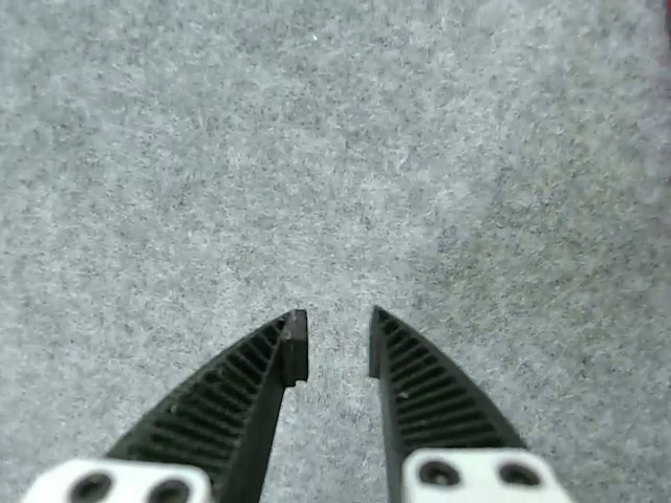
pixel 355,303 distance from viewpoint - 17.6 cm
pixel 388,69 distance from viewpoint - 16.2 cm
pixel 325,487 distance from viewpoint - 19.4 cm
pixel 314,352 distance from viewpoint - 18.2 cm
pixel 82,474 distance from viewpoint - 7.2 cm
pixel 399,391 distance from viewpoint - 9.6 cm
